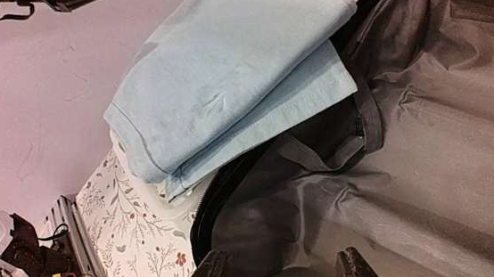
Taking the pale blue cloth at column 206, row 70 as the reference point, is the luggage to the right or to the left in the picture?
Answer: Right.
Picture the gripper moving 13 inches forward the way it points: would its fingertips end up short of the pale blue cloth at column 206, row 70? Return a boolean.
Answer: False
